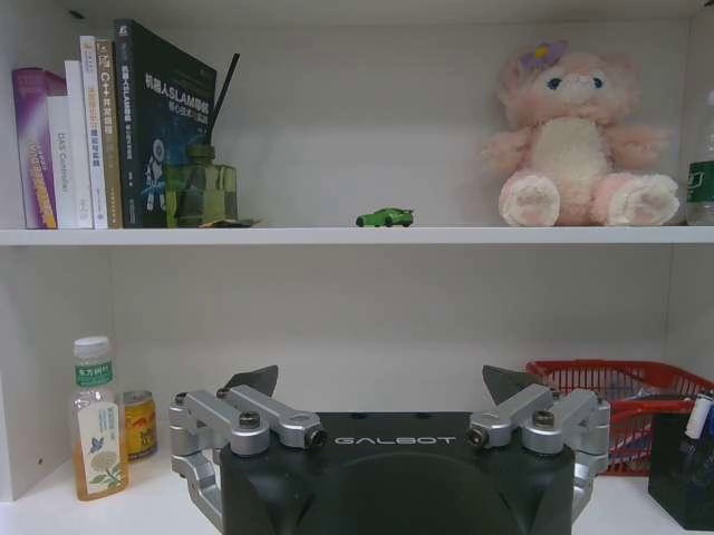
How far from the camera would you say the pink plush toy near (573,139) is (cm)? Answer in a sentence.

The pink plush toy near (573,139) appears at a camera distance of 58.9 cm.

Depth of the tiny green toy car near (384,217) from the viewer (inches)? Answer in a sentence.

The tiny green toy car near (384,217) lies at roughly 21.9 in from the camera.

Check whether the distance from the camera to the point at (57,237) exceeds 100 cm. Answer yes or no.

No.

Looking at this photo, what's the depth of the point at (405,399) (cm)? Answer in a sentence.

The distance between the lens and the point at (405,399) is 76.8 cm.

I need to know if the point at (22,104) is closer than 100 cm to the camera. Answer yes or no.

Yes.

